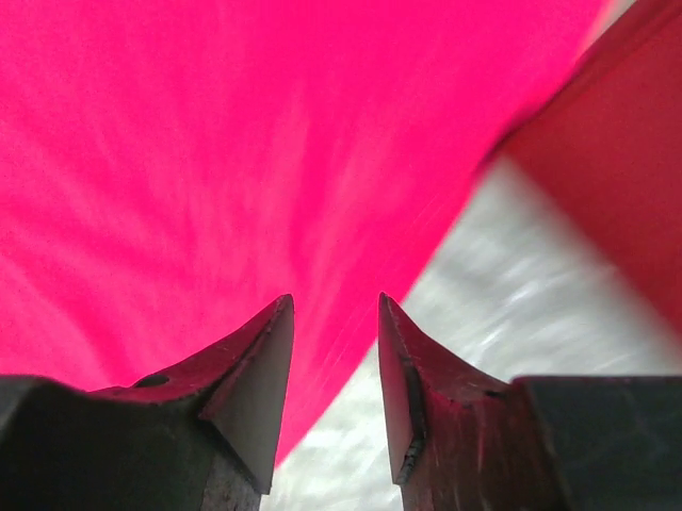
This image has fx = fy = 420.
### Find the distance between the point at (156, 37) and the camera. Give it in cm. Round it. Write numbers in words.
Eighteen centimetres.

### The point at (390, 27) is it farther from camera than the point at (118, 338)? Answer yes or no.
No.

### Please report the distance between the lens and the point at (133, 200). Give it in cm. Round it. Write numbers in words.
Twenty-two centimetres.

### please estimate depth for the point at (411, 159)
Give it in cm. Round it. Write numbers in words.
Twenty centimetres.

### Estimate the camera's range to the point at (528, 33). Give it in cm. Round it. Write numbers in words.
Seventeen centimetres.

### For this image, determine the depth of the point at (102, 54). Give it in cm. Round it. Write numbers in words.
Eighteen centimetres.

